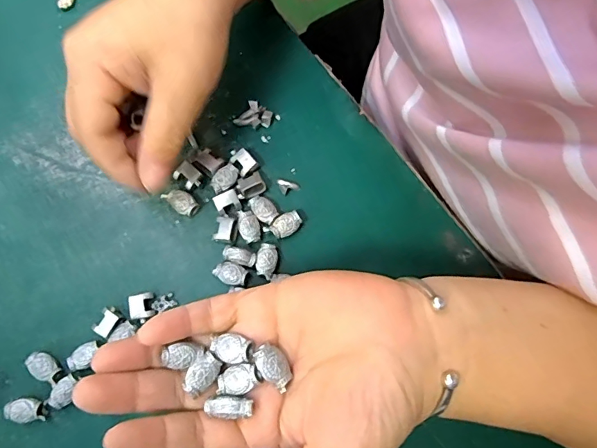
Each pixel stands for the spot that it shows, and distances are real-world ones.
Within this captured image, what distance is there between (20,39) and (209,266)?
0.682 ft

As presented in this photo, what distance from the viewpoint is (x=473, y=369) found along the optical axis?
18.3 centimetres

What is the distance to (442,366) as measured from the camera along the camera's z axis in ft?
0.60

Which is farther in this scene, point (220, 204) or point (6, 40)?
point (6, 40)

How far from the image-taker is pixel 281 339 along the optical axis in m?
0.20

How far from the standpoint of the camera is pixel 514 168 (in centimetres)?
21.2

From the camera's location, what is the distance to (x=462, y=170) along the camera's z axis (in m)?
0.25

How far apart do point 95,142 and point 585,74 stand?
0.696 ft

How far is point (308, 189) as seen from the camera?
280 mm

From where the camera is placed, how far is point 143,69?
210 millimetres

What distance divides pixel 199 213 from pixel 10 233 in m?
0.12

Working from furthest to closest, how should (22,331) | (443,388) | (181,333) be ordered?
(22,331)
(181,333)
(443,388)

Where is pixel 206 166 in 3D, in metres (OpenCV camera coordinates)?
(-0.057, -0.036, 0.276)

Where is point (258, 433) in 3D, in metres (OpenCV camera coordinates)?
(-0.018, 0.092, 0.198)

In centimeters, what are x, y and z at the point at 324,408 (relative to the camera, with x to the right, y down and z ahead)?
(1.0, 7.3, 17.7)

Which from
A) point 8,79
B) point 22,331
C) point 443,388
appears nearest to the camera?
point 443,388

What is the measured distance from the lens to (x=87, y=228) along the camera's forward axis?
0.900 ft

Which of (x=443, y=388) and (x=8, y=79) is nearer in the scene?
(x=443, y=388)

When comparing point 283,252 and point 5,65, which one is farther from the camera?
point 5,65

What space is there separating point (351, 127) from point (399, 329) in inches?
5.87

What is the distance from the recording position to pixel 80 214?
0.28 meters

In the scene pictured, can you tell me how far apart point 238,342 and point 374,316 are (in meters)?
0.06

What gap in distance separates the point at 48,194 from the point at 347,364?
0.22 metres
